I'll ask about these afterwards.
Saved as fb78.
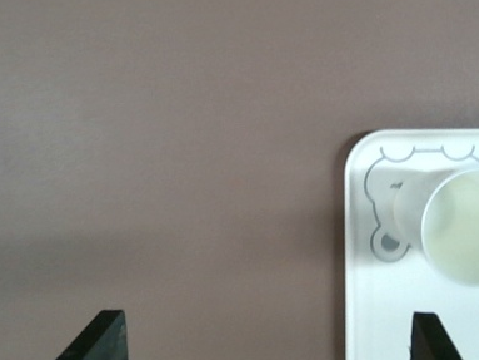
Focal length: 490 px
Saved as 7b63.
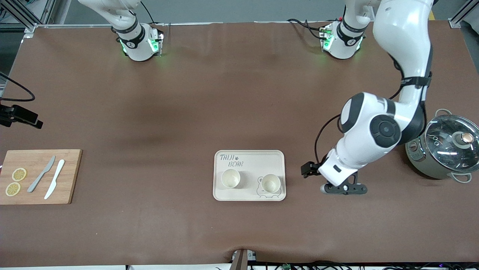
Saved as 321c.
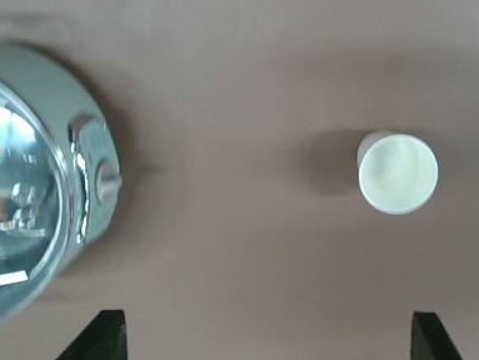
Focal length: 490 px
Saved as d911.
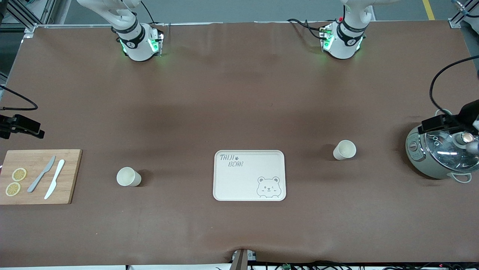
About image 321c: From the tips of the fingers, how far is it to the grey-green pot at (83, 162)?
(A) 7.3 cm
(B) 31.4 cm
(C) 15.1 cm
(B)

